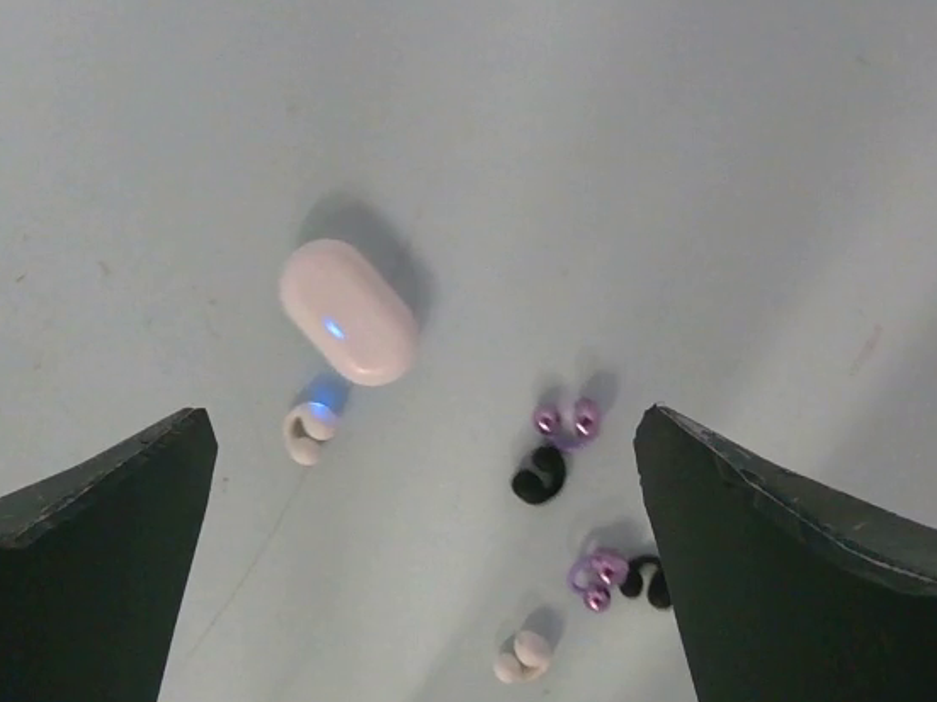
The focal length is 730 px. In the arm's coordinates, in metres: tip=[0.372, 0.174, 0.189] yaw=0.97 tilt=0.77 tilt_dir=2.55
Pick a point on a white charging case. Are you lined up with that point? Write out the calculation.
White charging case: at (347, 308)
Where the gripper would land if lowered vertically: (428, 329)
Error right in the picture ~ -0.032 m
Error up in the picture ~ 0.012 m
Picture right, in the arm's axes = (cos(yaw), sin(yaw)) = (cos(0.97), sin(0.97)) = (0.565, 0.825)
Picture up, in the arm's axes = (-sin(yaw), cos(yaw)) = (-0.825, 0.565)
Move = error right * picture right + error up * picture up = -0.032 * (0.565, 0.825) + 0.012 * (-0.825, 0.565) = (-0.028, -0.020) m
New position = tip + move = (0.372, 0.174) + (-0.028, -0.020) = (0.344, 0.154) m
Length of the move = sqrt((-0.028)**2 + (-0.020)**2) = 0.034 m
Lined up (within 0.02 m)? 0.034 >= 0.02, so no
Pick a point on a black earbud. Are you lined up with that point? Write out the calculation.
Black earbud: at (538, 481)
Where the gripper would land if lowered vertically: (428, 329)
Error right in the picture ~ 0.049 m
Error up in the picture ~ -0.067 m
Picture right, in the arm's axes = (cos(yaw), sin(yaw)) = (cos(0.97), sin(0.97)) = (0.565, 0.825)
Picture up, in the arm's axes = (-sin(yaw), cos(yaw)) = (-0.825, 0.565)
Move = error right * picture right + error up * picture up = 0.049 * (0.565, 0.825) + (-0.067) * (-0.825, 0.565) = (0.083, 0.003) m
New position = tip + move = (0.372, 0.174) + (0.083, 0.003) = (0.455, 0.177) m
Length of the move = sqrt(0.083**2 + 0.003**2) = 0.083 m
Lined up (within 0.02 m)? 0.083 >= 0.02, so no
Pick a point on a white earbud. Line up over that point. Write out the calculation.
White earbud: at (312, 418)
Where the gripper would land if lowered vertically: (428, 329)
Error right in the picture ~ -0.050 m
Error up in the picture ~ -0.038 m
Picture right, in the arm's axes = (cos(yaw), sin(yaw)) = (cos(0.97), sin(0.97)) = (0.565, 0.825)
Picture up, in the arm's axes = (-sin(yaw), cos(yaw)) = (-0.825, 0.565)
Move = error right * picture right + error up * picture up = -0.050 * (0.565, 0.825) + (-0.038) * (-0.825, 0.565) = (0.003, -0.063) m
New position = tip + move = (0.372, 0.174) + (0.003, -0.063) = (0.375, 0.111) m
Length of the move = sqrt(0.003**2 + (-0.063)**2) = 0.063 m
Lined up before the move (within 0.02 m)? 0.063 >= 0.02, so no
